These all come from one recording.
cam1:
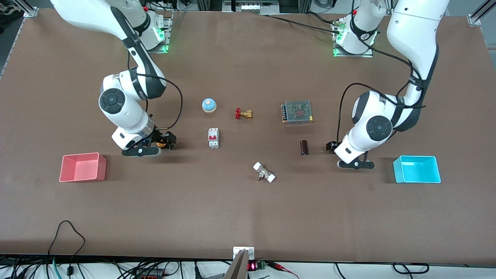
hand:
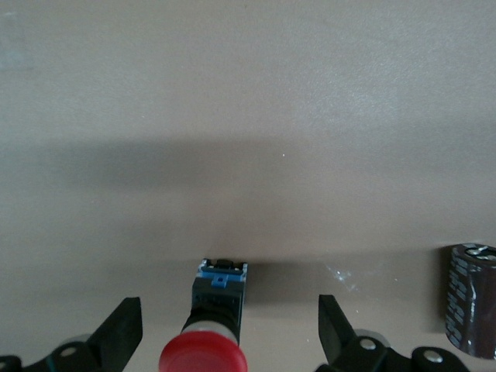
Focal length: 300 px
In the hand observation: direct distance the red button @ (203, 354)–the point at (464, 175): 6.9 in.
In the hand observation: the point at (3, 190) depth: 7.6 in.
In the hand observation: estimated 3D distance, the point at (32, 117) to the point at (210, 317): 6.3 in.
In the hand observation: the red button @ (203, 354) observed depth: 4.8 in.
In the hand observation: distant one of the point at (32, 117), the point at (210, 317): The point at (32, 117).
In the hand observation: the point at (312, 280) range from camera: 7.8 in.
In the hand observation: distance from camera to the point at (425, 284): 7.7 in.
